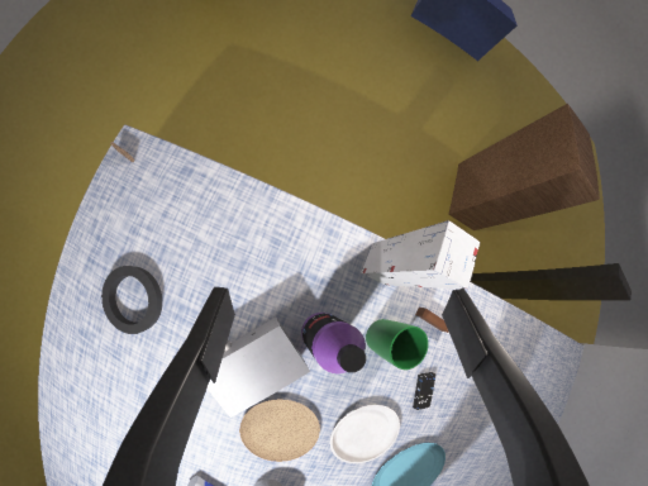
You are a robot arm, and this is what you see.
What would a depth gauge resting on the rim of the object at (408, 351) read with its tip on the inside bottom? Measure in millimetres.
around 92 mm

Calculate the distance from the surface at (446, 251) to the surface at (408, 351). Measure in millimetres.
around 214 mm

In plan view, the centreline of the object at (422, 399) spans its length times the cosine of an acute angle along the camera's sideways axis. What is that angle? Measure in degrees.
around 86 degrees

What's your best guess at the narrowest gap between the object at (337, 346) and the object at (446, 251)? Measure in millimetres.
around 84 mm

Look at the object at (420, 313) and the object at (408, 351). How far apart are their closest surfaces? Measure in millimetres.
around 45 mm

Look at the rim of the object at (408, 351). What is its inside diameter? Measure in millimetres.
around 61 mm

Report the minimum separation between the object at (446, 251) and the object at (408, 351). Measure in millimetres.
around 56 mm

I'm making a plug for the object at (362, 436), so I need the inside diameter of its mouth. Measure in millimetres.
around 130 mm

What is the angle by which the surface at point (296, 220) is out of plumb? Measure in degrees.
around 90 degrees

